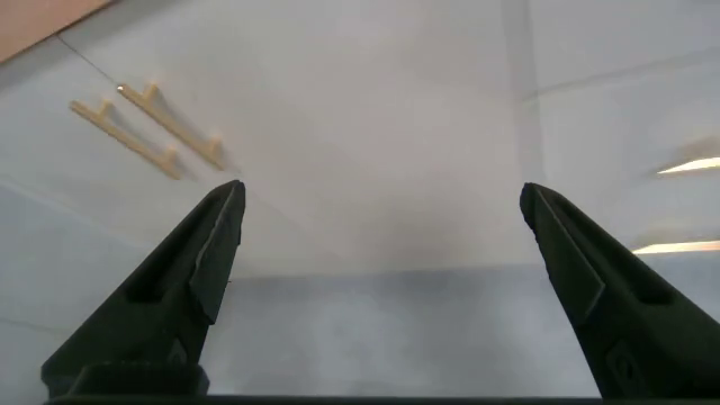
farther one between the surface at (x=648, y=200) and the surface at (x=559, y=325): the surface at (x=559, y=325)
depth to the surface at (x=534, y=127): 0.349 m
the surface at (x=624, y=122) vs the surface at (x=519, y=387) closest: the surface at (x=624, y=122)
the surface at (x=378, y=381) distance from viewpoint: 0.807 m
camera-to-surface at (x=181, y=160) distance: 0.460 m
